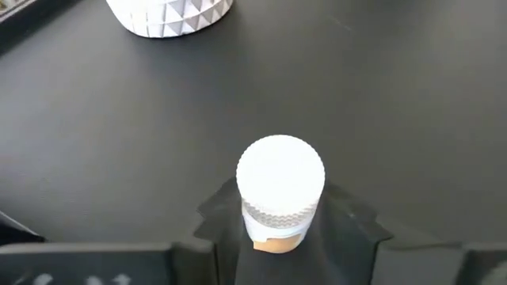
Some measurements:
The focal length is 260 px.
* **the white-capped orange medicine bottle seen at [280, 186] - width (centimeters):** 3
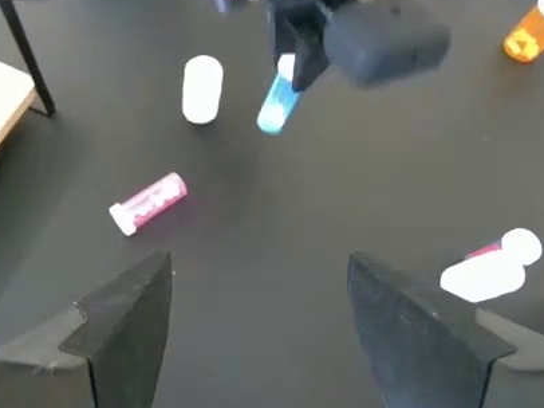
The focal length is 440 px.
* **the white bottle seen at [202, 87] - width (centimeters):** 3
